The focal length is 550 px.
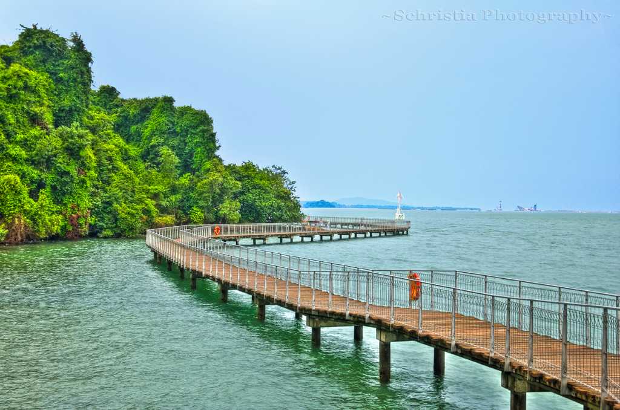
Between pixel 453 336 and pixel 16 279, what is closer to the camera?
pixel 453 336

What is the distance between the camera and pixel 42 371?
18.5m

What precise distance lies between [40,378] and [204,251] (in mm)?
19873

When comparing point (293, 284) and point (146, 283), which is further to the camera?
point (146, 283)

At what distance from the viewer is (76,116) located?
256 ft

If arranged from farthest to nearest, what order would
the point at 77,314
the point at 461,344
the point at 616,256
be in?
the point at 616,256 > the point at 77,314 > the point at 461,344

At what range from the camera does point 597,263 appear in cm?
6481

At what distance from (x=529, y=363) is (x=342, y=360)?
8.81 meters

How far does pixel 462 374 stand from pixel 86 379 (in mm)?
12859

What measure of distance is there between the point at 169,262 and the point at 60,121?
4556 cm

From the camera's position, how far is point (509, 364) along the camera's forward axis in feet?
44.0

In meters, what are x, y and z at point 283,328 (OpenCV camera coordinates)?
(-1.26, 5.77, 25.67)

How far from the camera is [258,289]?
1027 inches

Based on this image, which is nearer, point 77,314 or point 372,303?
point 372,303

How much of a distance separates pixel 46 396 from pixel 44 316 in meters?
11.3

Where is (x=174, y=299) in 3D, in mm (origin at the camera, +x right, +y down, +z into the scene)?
(-7992, 5536, 32219)

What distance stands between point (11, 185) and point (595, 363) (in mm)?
58572

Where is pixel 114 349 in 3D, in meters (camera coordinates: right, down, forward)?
(-7.59, 5.64, 21.30)

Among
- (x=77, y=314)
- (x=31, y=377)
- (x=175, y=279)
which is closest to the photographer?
(x=31, y=377)

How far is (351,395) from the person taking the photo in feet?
55.5

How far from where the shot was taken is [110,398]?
16.5m

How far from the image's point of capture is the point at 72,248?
2282 inches

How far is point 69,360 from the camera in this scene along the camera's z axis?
65.0 feet
